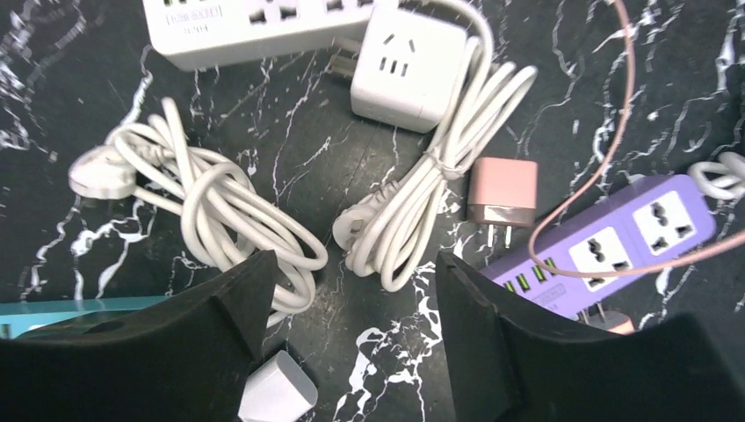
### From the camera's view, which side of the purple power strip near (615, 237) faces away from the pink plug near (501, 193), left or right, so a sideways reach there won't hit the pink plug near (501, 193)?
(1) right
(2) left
(1) right

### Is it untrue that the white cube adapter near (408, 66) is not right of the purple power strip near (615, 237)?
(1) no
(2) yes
(1) no

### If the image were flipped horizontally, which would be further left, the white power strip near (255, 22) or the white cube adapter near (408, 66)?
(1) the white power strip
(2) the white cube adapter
(2) the white cube adapter

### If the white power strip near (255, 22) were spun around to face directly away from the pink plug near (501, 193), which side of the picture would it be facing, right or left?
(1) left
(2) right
(1) left

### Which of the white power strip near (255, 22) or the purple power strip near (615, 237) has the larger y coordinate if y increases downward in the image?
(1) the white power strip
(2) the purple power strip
(2) the purple power strip

